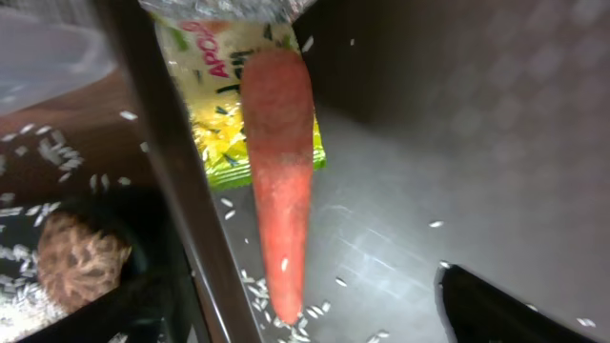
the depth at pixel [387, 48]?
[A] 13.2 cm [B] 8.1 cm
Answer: A
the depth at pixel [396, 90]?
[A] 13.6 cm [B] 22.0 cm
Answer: A
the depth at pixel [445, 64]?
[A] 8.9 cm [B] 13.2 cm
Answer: B
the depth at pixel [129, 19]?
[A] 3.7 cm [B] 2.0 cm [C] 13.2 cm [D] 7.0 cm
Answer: C
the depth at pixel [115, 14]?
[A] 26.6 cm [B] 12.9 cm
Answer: B
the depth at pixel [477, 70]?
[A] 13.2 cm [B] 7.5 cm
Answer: A
